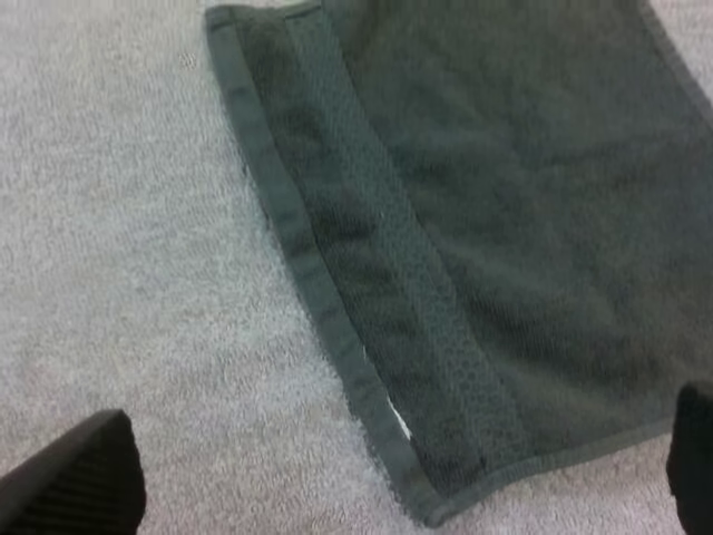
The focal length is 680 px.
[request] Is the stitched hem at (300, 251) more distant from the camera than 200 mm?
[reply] yes
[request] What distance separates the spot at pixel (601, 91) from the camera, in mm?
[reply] about 370 mm
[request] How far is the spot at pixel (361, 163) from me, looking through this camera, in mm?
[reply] about 322 mm
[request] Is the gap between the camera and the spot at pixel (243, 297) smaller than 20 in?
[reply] yes
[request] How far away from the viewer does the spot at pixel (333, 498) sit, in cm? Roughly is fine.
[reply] about 27 cm
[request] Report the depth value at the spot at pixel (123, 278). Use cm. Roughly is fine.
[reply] about 28 cm
